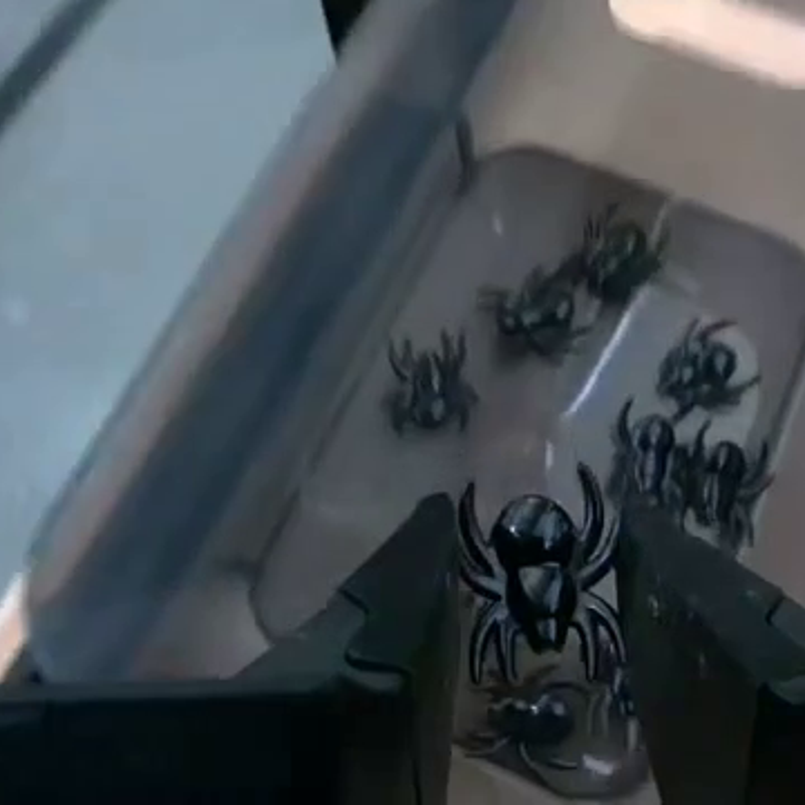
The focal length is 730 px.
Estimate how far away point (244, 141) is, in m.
1.25
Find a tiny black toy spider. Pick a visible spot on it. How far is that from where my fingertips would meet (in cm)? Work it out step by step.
Where the fingertips would meet: at (543, 536), depth ≈ 11.0 cm
Tiny black toy spider: at (696, 370), depth ≈ 21.3 cm
Forward = object depth − fingertip depth = 21.3 − 11.0 = 10.3 cm
Right of the fingertips ≈ 5.5 cm
Down from the fingertips ≈ -3.1 cm
Straight-line distance = √(forward² + right² + down²) = √(10.3² + 5.5² + (-3.1)²) = 12.1 cm
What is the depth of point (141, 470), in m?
0.19
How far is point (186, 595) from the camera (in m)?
0.20
